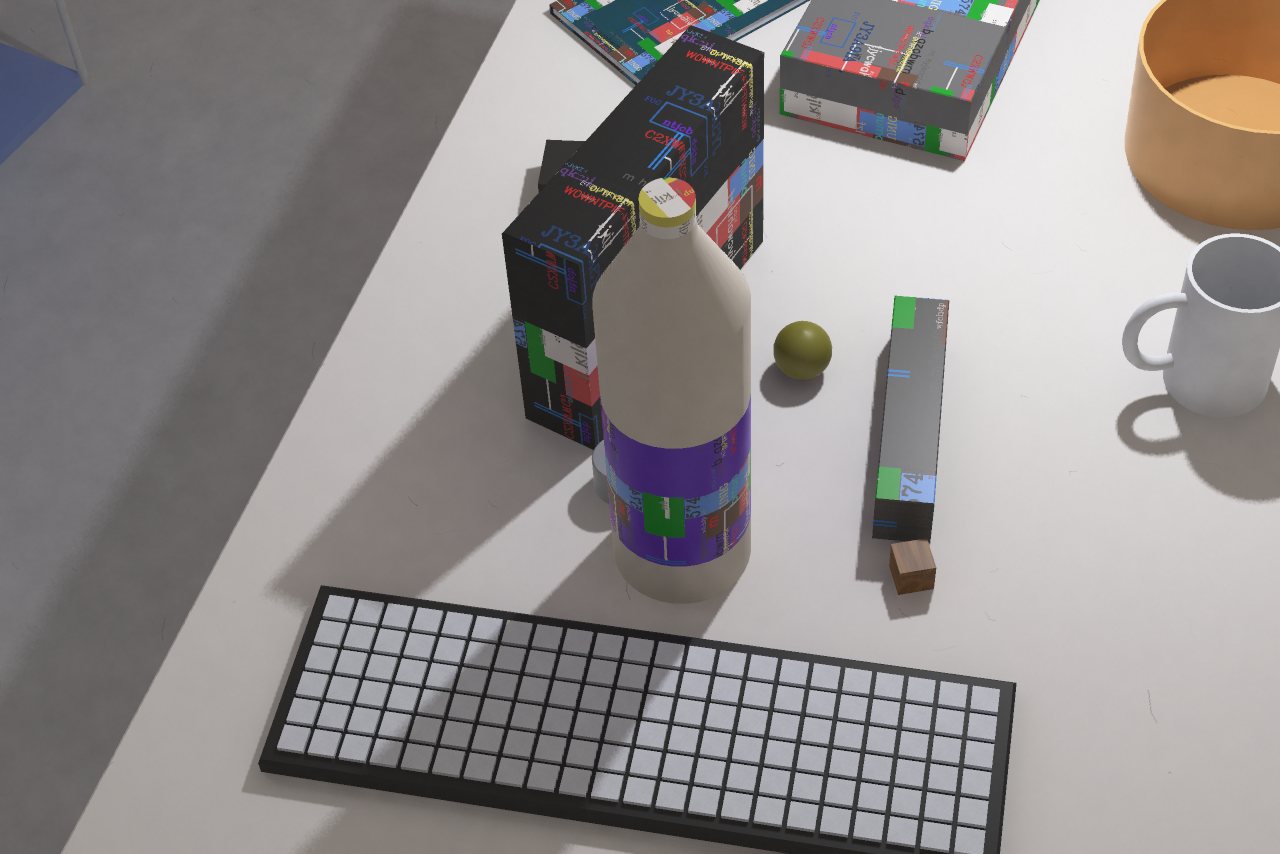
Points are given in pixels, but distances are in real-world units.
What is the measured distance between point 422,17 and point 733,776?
178.2 cm

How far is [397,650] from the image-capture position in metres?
1.284

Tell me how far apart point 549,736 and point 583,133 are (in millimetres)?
538

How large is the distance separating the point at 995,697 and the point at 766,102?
0.558 m

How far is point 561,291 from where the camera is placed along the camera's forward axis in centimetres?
129.0

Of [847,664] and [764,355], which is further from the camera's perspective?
[764,355]

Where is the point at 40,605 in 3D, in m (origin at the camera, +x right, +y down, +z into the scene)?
(-0.631, 0.188, 2.217)

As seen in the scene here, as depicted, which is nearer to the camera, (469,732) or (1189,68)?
(469,732)

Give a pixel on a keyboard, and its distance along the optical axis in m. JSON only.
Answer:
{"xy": [643, 729], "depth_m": 1.242}

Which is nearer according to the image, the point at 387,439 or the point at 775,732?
the point at 775,732

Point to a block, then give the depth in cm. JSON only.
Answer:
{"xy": [912, 566], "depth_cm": 130.1}

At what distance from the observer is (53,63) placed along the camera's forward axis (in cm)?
274.6

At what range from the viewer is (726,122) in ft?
4.494

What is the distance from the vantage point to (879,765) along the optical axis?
48.03 inches

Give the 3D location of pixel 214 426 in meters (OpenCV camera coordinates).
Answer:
(-0.478, -0.001, 2.364)

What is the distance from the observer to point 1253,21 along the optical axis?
156.2 centimetres

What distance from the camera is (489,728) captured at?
1.247 metres

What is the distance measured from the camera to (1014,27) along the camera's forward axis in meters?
1.596

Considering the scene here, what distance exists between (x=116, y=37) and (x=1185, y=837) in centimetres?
203.4
